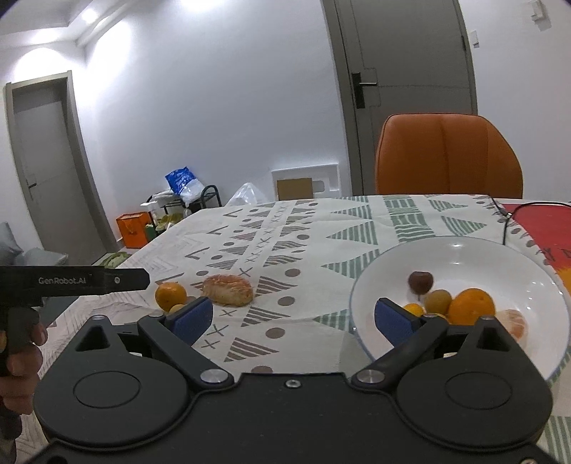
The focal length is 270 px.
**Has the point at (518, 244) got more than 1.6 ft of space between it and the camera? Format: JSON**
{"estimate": false}

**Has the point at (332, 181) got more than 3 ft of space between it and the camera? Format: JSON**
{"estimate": true}

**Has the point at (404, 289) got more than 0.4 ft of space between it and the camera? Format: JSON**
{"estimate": true}

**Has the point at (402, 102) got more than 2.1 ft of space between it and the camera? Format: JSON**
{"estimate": true}

